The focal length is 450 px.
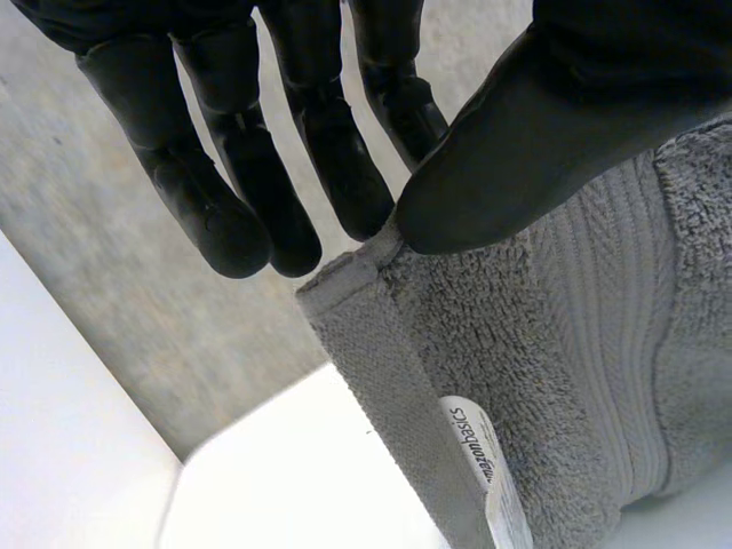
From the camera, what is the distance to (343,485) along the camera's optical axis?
0.452 m

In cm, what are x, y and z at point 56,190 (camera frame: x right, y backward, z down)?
(-41.7, -59.8, -11.8)

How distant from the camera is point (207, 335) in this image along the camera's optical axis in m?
0.672

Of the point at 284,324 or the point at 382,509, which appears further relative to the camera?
the point at 284,324

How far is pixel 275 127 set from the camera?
65.2 cm

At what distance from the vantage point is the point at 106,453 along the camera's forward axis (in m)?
0.529

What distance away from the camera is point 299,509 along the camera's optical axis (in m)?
0.446

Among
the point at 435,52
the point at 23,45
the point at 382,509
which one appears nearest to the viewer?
the point at 382,509

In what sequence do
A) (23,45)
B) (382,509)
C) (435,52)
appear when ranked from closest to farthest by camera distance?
(382,509)
(23,45)
(435,52)

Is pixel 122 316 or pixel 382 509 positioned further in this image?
pixel 122 316

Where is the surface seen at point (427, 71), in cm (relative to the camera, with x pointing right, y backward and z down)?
(9.4, -69.7, -32.3)

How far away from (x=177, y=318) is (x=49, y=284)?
0.564 feet

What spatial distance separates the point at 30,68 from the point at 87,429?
0.459 m

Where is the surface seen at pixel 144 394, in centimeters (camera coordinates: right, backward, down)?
(-33.0, -66.3, 17.2)

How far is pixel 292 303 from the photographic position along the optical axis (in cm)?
69.7

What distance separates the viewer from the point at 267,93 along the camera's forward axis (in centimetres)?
64.1

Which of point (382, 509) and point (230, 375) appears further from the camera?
point (230, 375)

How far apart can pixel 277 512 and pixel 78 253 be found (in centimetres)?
44.2

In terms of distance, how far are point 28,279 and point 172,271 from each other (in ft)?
0.572

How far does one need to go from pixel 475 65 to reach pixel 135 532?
2.587 ft

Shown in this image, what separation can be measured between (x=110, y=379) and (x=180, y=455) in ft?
0.517

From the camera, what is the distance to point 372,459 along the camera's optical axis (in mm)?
471

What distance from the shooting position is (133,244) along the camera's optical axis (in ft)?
2.069
